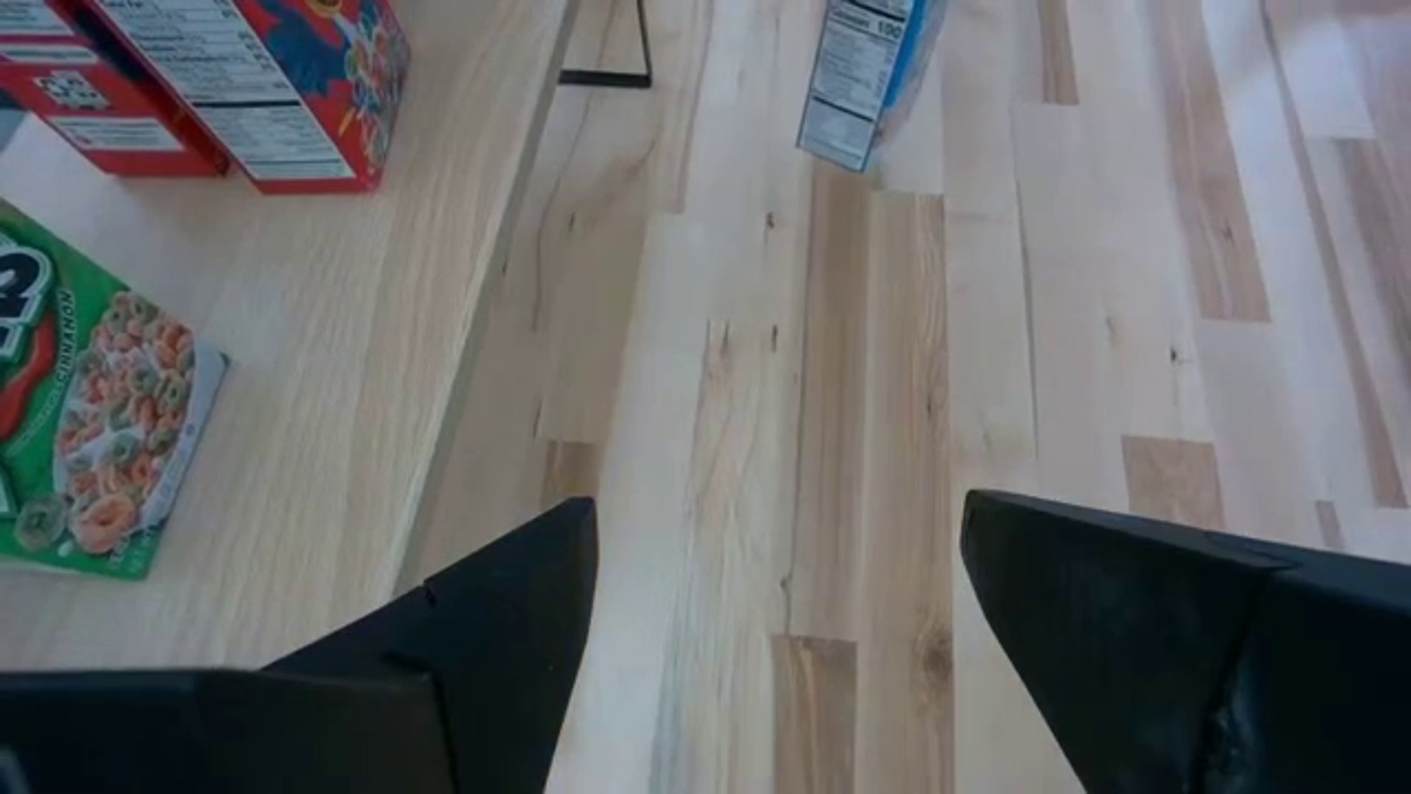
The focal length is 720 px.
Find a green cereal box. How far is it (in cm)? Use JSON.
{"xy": [111, 373], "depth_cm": 18.1}
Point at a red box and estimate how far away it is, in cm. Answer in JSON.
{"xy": [281, 69], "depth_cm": 20.2}
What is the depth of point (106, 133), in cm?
23.4
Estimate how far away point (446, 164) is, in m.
0.254
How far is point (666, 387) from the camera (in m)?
0.380
